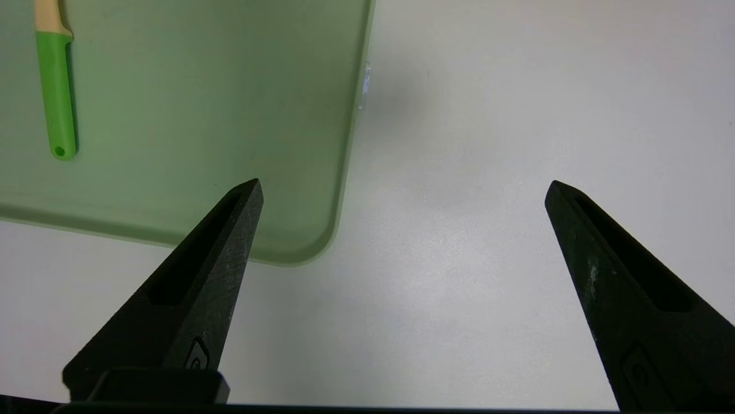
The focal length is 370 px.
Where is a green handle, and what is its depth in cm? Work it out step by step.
Location: (52, 42)
Endpoints: (54, 32), (58, 158)
Apparent size = √((58 - 54)² + (158 - 32)²) = 126 px
Physical size ≈ 7.6 cm
Depth = focal length · physical size / apparent size = 370 · 7.6 / 126 = 22.3 cm
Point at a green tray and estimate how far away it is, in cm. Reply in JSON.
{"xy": [218, 82], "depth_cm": 24.0}
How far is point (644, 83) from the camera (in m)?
0.245
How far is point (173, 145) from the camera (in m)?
0.247
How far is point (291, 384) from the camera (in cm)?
28.0
